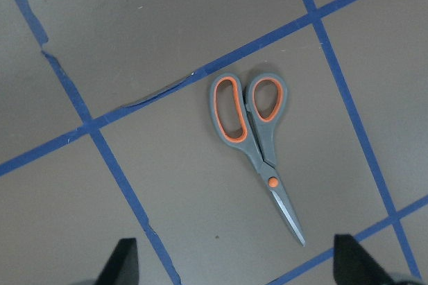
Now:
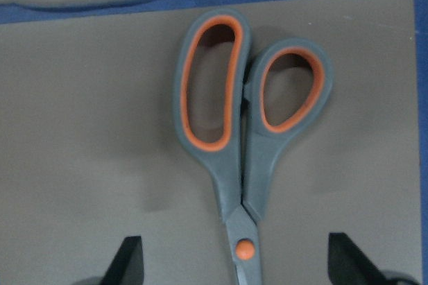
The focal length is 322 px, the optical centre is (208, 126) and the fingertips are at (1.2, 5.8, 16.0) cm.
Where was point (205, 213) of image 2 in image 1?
[247, 172]
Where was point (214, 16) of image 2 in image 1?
[220, 79]
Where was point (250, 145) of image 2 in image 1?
[258, 132]
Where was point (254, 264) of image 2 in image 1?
[280, 187]
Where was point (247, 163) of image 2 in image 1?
[260, 141]
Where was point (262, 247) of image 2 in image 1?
[281, 178]
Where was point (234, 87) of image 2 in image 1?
[240, 107]
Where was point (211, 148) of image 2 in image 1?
[240, 140]
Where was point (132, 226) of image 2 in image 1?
[214, 190]
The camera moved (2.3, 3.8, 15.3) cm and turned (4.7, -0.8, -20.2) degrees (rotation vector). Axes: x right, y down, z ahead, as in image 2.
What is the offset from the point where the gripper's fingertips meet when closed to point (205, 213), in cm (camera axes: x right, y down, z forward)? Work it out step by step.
Same point in image 1: (247, 172)
Lens distortion: small
With the camera's turn undone = (247, 172) rotated by (-4.7, 0.8, 20.2) degrees = (229, 211)
Disparity in x = 229 - 205 = 24 px
Pixels from centre = 229 - 208 = 21 px
Depth = (focal length * move right - pixels from centre * move ahead) / disparity = (322 * 2.3 - 21 * 15.3) / 24 = (740.6 - 321.3) / 24 = 419.3 / 24 = 17.5 cm
Right of the camera = (x - centre x) * depth / focal length = (205 - 208) * 17.5 / 322 = -0.2 cm
Down from the camera = (y - centre y) * depth / focal length = (213 - 126) * 17.5 / 322 = 4.7 cm
Offset = (right, down, depth) - fingertips = (-0.2, 4.7, 17.5) - (1.2, 5.8, 16.0) = (-1.4, -1.1, 1.5) cm
Between the fingers? no
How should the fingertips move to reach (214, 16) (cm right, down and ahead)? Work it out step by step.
Same point in image 1: (220, 79)
Lens distortion: small
With the camera's turn undone = (220, 79) rotated by (-4.7, 0.8, 20.2) degrees = (235, 113)
Disparity in y = 113 - 16 = 97 px
Pixels from centre = 113 - 126 = -13 px
Depth = (focal length * move down - pixels from centre * move ahead) / disparity = (322 * 3.8 - (-13) * 15.3) / 97 = (1223.6 - (-198.9)) / 97 = 1422.5 / 97 = 14.7 cm
Right of the camera = (x - centre x) * depth / focal length = (214 - 208) * 14.7 / 322 = 0.3 cm
Down from the camera = (y - centre y) * depth / focal length = (16 - 126) * 14.7 / 322 = -5.0 cm
Offset = (right, down, depth) - fingertips = (0.3, -5.0, 14.7) - (1.2, 5.8, 16.0) = (-0.9, -10.8, -1.3) cm
Between the fingers? no
